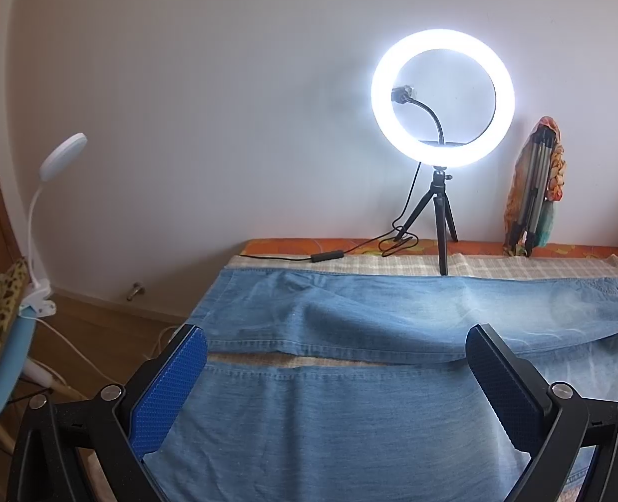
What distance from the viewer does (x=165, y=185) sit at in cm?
78.0

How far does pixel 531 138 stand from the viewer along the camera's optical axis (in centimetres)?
52.0

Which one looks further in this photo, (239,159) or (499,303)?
(239,159)

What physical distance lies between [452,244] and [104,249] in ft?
3.72

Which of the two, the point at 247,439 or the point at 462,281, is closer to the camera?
the point at 247,439

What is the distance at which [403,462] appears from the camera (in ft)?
0.91

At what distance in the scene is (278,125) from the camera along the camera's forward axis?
2.151ft

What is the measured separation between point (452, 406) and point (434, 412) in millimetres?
26

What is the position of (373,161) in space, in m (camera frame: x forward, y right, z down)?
(0.660, 0.143, -0.201)

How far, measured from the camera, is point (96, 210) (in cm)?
87.1

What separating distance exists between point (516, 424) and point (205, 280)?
0.93m

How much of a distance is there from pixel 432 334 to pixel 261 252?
0.44 meters

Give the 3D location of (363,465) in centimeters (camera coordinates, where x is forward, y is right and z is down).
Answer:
(27.9, 5.4, 24.0)

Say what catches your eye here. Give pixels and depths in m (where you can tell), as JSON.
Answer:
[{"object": "lit ring light", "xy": [443, 100]}, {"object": "white clip lamp", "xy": [63, 157]}, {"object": "white wall", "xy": [242, 55], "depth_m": 0.583}, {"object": "checked beige cover", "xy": [518, 267], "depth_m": 0.577}, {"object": "small black tripod", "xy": [441, 225], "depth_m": 0.614}, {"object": "folded tripod", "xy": [535, 190], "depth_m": 0.551}]

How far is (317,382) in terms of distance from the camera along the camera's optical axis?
39.2 centimetres

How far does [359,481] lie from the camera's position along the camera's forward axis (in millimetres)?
260

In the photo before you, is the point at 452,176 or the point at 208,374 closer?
the point at 208,374

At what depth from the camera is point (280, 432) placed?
1.027 ft
